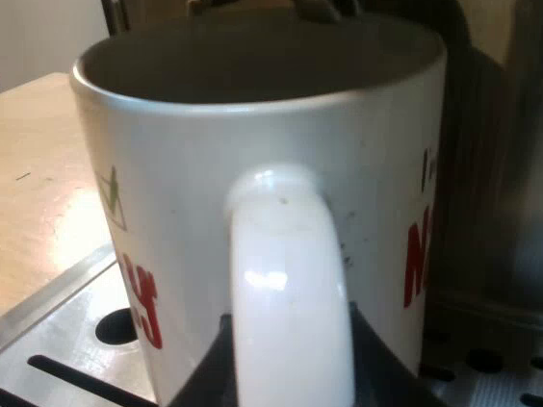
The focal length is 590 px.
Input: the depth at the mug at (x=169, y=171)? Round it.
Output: Its depth is about 11 cm.
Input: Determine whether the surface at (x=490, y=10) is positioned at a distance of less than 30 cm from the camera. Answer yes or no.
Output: yes
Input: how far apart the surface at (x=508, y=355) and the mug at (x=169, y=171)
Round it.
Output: I get 12 cm.
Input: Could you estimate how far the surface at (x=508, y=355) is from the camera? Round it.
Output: Close to 17 cm.
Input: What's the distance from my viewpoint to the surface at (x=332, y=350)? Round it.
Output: About 8 cm.
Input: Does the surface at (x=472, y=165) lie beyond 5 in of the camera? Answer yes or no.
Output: yes
